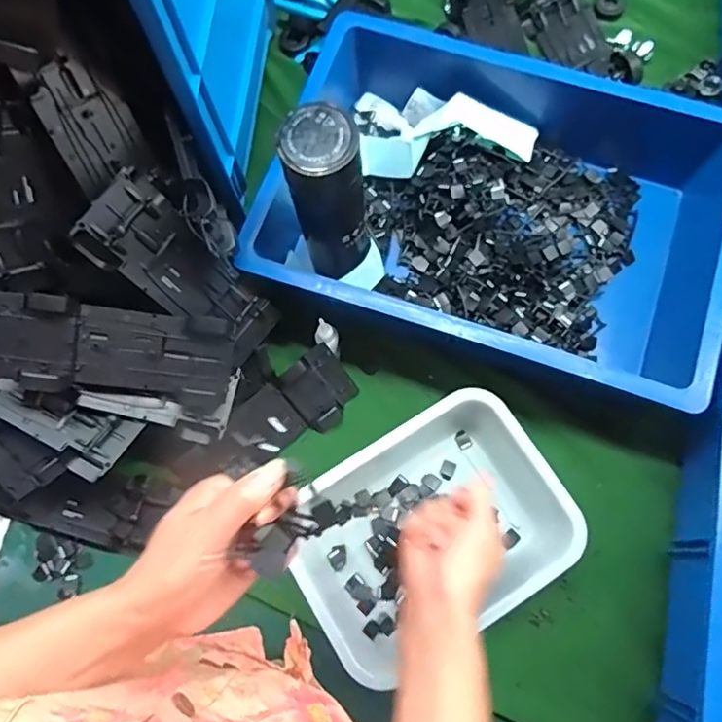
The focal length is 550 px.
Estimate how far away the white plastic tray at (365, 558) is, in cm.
52.8
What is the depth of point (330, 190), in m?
0.469
